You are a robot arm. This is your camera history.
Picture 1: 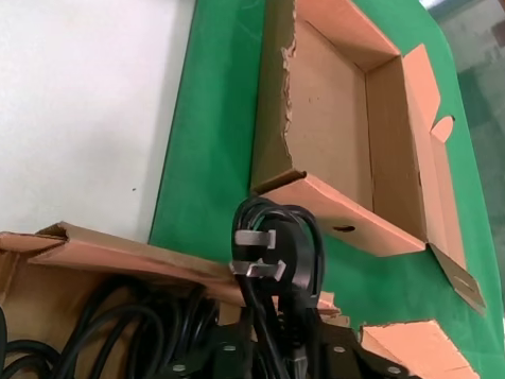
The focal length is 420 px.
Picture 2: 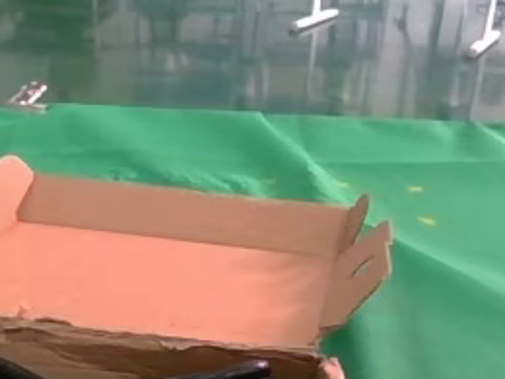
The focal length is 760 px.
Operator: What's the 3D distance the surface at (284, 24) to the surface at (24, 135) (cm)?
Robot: 324.7 cm
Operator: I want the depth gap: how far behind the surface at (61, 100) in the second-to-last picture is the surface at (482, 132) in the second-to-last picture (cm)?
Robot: 324.1 cm
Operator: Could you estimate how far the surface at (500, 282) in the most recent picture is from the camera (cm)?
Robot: 47.6 cm
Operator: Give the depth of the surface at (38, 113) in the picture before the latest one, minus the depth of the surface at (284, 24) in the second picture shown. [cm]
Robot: -357.9 cm
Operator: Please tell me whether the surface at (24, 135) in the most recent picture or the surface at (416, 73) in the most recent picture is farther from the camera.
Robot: The surface at (416, 73) in the most recent picture
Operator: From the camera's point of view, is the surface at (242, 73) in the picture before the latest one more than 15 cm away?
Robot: Yes
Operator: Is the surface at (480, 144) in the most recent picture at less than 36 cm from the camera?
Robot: No
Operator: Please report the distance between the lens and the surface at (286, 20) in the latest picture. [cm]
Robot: 387.7 cm
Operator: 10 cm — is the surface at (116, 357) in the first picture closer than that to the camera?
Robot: No
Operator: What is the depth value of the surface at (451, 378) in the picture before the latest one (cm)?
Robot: 38.6 cm
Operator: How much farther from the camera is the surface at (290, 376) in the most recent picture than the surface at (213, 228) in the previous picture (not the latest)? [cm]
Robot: 4.3 cm
